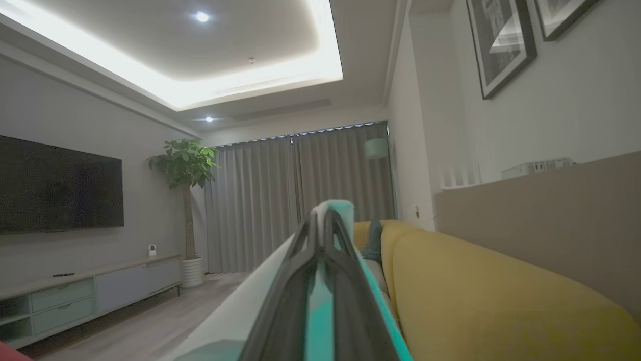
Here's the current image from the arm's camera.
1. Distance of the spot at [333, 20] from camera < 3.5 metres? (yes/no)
Yes
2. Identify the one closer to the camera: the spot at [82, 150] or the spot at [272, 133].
The spot at [82, 150] is in front.
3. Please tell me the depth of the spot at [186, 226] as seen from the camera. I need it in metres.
Roughly 3.39 metres.
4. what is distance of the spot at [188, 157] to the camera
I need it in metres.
Depth: 3.31 metres.
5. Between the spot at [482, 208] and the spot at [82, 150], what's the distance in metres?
Roughly 3.30 metres.
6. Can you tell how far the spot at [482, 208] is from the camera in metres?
0.97 metres.
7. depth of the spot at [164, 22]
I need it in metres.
It's about 2.14 metres away.
